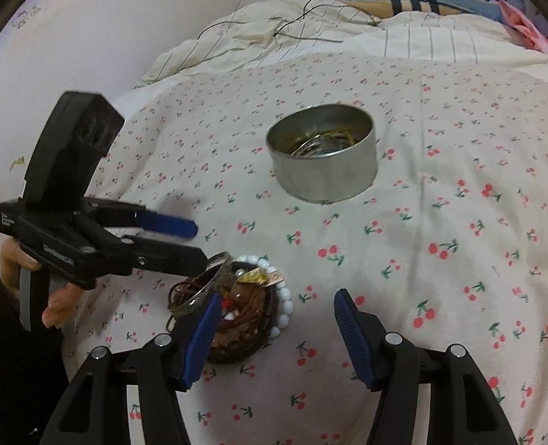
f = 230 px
Prompt: Give the pixel coordinates of a round metal tin.
Response: (326, 174)

Prompt: Need depth of point (220, 215) from the camera. Give it in centimetres.
Response: 21.9 cm

